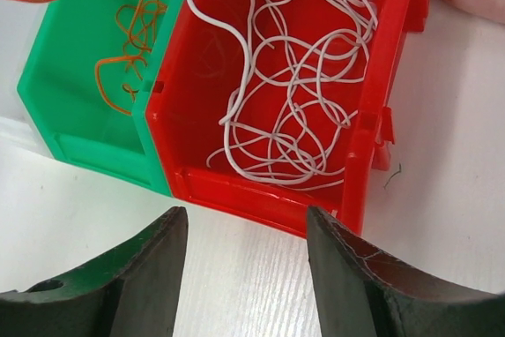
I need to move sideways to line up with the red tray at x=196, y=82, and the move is 2.8 cm left.
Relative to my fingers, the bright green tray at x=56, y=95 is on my left.
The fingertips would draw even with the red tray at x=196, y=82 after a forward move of 9.8 cm.
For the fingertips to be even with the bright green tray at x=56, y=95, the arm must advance 13.7 cm.
